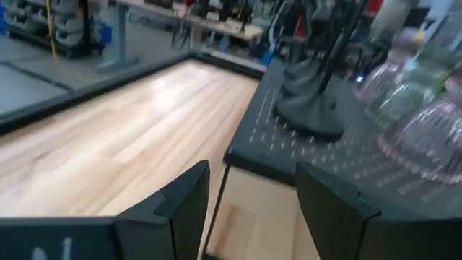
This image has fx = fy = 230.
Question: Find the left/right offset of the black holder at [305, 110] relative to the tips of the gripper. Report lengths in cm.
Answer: 6.2 cm right

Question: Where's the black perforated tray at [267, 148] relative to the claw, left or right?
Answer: right

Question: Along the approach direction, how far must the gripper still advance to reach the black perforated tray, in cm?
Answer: 5.3 cm

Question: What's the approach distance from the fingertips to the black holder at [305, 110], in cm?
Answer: 13.0 cm

